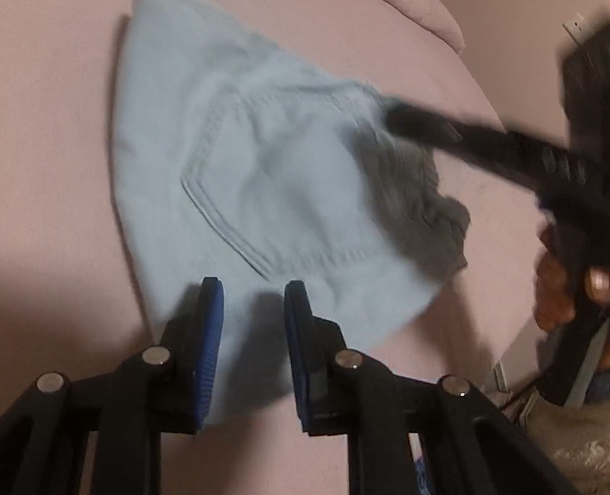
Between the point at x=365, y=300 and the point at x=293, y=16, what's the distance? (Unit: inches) 11.4 inches.
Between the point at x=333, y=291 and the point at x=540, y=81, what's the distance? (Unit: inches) 50.4 inches.
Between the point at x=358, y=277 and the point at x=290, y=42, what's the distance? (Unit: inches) 8.6 inches.
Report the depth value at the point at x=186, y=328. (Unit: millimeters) 94 millimeters.
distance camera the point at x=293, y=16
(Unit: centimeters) 29.8 centimeters.
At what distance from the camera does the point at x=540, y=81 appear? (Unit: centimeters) 93.7 centimeters.
